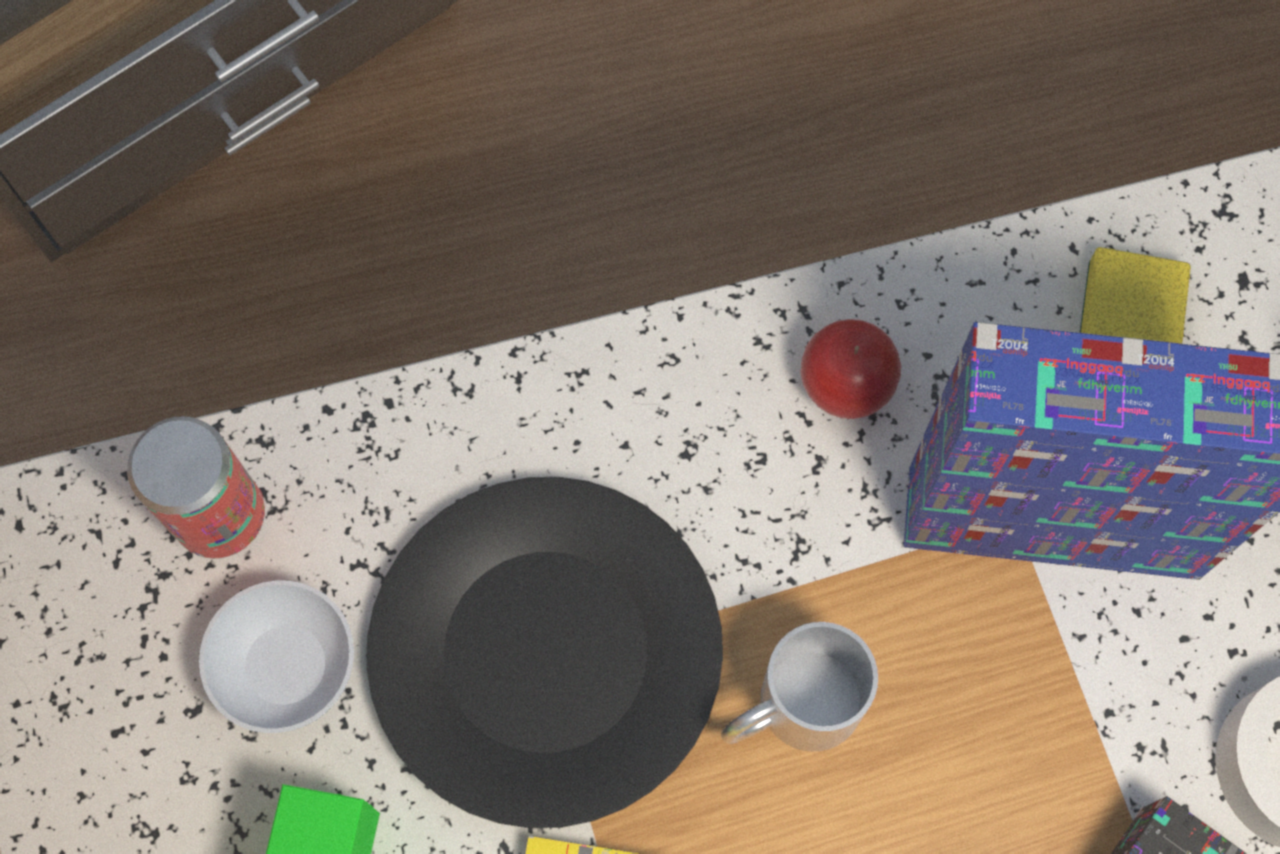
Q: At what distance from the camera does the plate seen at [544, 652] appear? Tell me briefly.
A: Somewhere near 1.26 m.
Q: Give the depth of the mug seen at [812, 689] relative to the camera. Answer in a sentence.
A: That's 1.25 m.
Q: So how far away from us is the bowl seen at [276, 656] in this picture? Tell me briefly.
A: 1.26 m from the camera.
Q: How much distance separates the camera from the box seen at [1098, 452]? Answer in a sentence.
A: Its depth is about 1.05 m.
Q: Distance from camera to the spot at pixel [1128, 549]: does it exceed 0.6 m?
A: yes
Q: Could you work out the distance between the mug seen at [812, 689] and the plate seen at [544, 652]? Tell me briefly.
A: Roughly 0.18 m.
